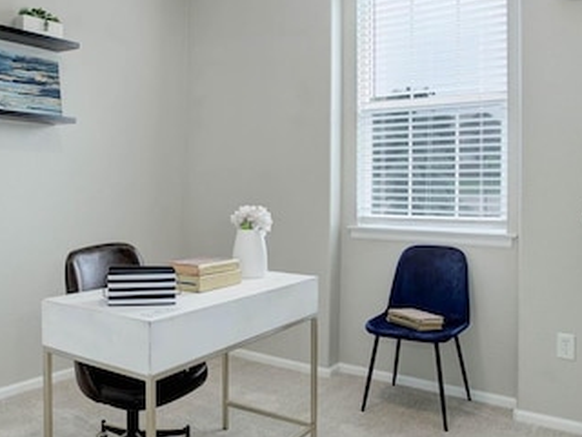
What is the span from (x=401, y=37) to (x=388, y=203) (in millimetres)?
1053

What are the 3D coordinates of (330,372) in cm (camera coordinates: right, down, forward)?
(24, 98, 375)

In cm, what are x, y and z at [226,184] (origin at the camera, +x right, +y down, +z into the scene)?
(-49, -25, 417)

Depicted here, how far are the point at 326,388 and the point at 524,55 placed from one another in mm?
2170

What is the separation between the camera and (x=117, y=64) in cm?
376

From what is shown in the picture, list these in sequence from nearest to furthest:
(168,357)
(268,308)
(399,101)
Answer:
(168,357), (268,308), (399,101)

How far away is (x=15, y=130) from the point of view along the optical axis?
3.15 m

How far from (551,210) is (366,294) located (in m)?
1.23

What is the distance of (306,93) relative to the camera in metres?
3.79

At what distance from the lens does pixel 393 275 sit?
143 inches

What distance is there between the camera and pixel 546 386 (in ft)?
10.0

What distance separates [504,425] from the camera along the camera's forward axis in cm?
306

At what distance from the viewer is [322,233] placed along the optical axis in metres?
3.76

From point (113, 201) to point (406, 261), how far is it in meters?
1.95

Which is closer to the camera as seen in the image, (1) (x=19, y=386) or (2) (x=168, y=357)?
(2) (x=168, y=357)

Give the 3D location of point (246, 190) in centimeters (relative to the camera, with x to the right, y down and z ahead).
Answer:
(-33, -21, 408)

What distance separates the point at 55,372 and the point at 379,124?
2572 millimetres

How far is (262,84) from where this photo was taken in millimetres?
3976

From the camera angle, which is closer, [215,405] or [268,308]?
[268,308]

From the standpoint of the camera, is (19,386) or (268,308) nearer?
(268,308)

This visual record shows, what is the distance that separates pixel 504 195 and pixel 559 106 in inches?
23.4

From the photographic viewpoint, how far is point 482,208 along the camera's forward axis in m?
3.43

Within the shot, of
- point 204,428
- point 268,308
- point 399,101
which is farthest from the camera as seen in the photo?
point 399,101
